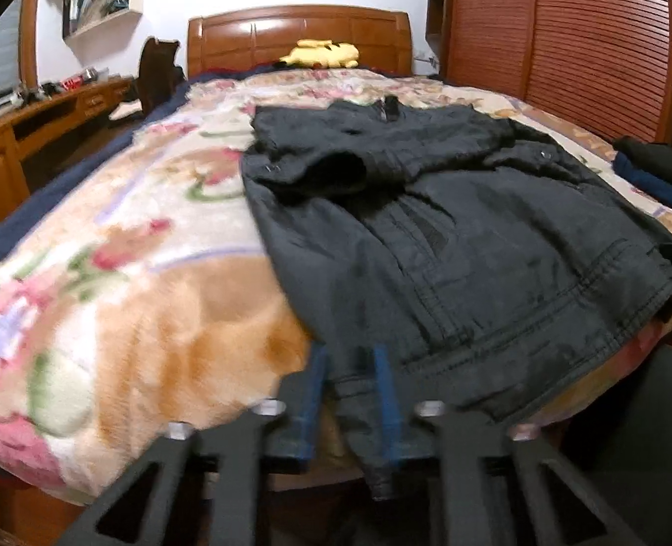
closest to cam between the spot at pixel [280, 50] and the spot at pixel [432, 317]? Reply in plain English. The spot at pixel [432, 317], I think.
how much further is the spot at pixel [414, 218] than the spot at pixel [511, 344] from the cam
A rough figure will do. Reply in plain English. 3 in behind.
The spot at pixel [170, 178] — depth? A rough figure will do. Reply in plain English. Its depth is about 13 in.
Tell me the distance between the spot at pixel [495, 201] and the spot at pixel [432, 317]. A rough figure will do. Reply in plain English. I'd say 4 in.
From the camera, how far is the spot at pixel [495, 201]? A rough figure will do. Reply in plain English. Somewhere near 7 in.
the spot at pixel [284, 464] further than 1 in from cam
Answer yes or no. yes
